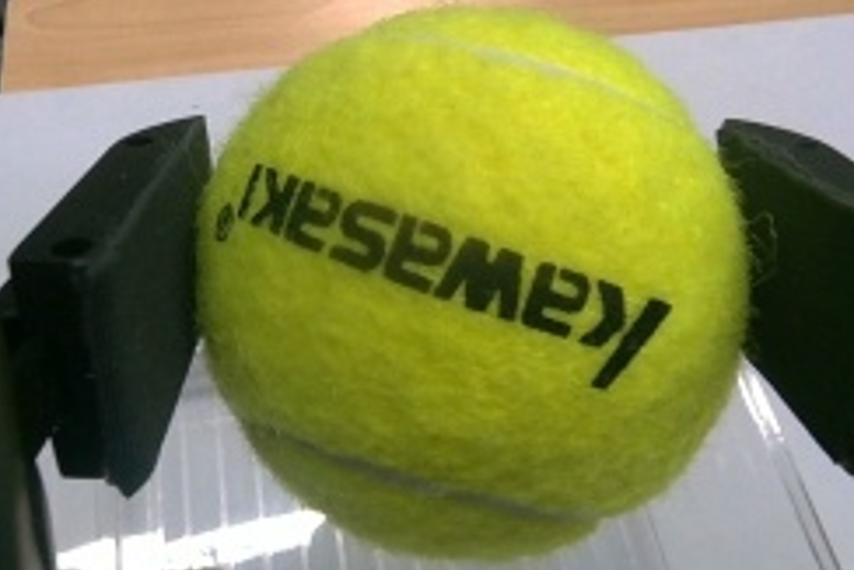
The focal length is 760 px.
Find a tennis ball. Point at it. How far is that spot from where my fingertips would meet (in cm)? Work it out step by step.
Where the fingertips would meet: pixel (446, 205), depth ≈ 10.8 cm
Tennis ball: pixel (470, 257), depth ≈ 8.0 cm
Ahead = object depth − fingertip depth = 8.0 − 10.8 = -2.8 cm
Right of the fingertips ≈ 0.1 cm
Down from the fingertips ≈ 0.7 cm
Total distance = √(ahead² + right² + down²) = √((-2.8)² + 0.1² + 0.7²) = 2.9 cm
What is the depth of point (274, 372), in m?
0.09
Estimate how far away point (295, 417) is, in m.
0.09
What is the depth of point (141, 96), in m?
0.30
